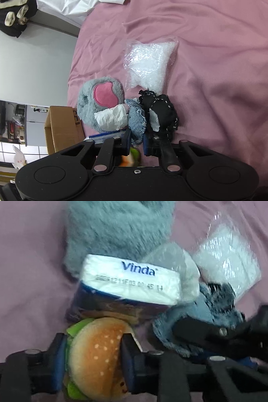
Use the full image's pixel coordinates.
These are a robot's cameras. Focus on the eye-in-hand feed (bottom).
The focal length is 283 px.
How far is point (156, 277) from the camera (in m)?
0.139
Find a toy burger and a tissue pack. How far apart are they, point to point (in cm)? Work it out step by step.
Toy burger: at (96, 363), depth ≈ 13.2 cm
Tissue pack: at (128, 281), depth ≈ 13.5 cm
Difference across the image ≈ 4.2 cm
Depth difference = 13.5 − 13.2 = 0.3 cm
Distance = √(difference across the image² + depth difference²) = √(4.2² + 0.3²) = 4.2 cm
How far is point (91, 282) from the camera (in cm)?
13.2
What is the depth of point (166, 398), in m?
0.071
